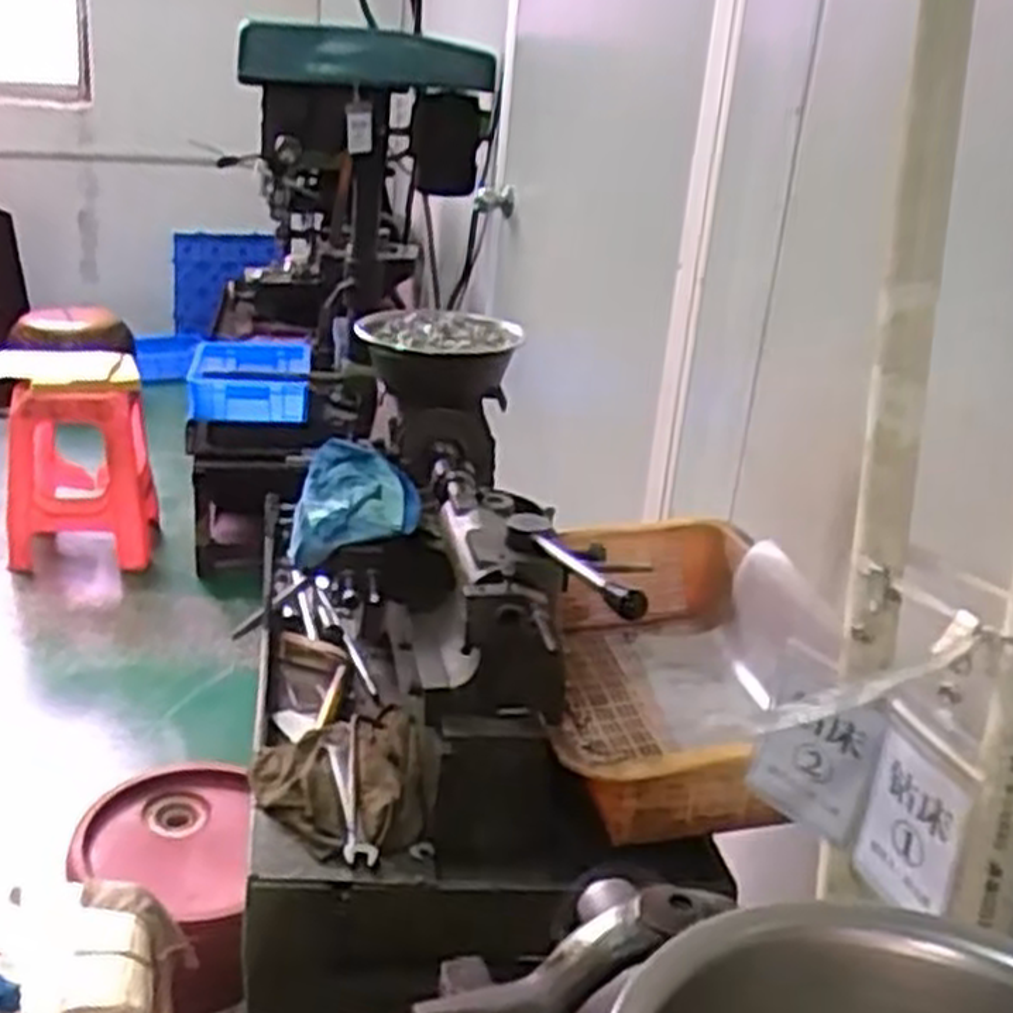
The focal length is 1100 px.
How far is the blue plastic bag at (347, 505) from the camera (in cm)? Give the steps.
Edges: (324, 443), (324, 562)
Physical span ≈ 11.2 cm
Apparent span = 562 - 443 = 119 px
Depth = focal length × physical span / apparent span = 1100 × 11.2 / 119 = 103.5 cm
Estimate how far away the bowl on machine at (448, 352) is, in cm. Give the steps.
Edges: (351, 331), (525, 340)
Physical span ≈ 18.0 cm
Apparent span = √((525 - 351)² + (340 - 331)²) = 174 px
Depth = focal length × physical span / apparent span = 1100 × 18.0 / 174 = 113.8 cm
